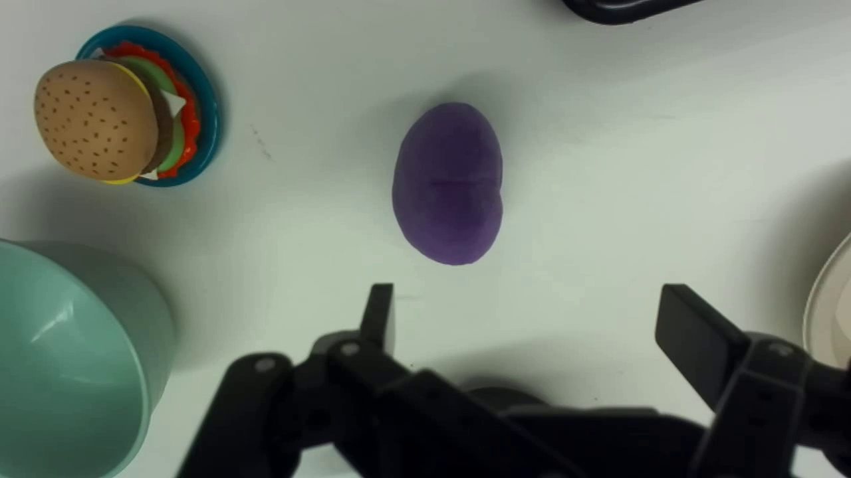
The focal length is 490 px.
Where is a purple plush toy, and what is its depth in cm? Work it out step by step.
Pixel: (447, 181)
Opposite edges: (447, 103), (447, 263)
Size in pixels = 263 - 103 = 160 px
True size ~ 8.4 cm
Depth = focal length * true size / size in pixels = 490 * 8.4 / 160 = 25.7 cm
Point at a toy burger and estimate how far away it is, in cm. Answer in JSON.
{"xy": [125, 100], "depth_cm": 25.4}
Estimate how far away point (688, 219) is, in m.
0.30
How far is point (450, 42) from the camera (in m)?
0.28
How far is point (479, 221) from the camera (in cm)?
24.6
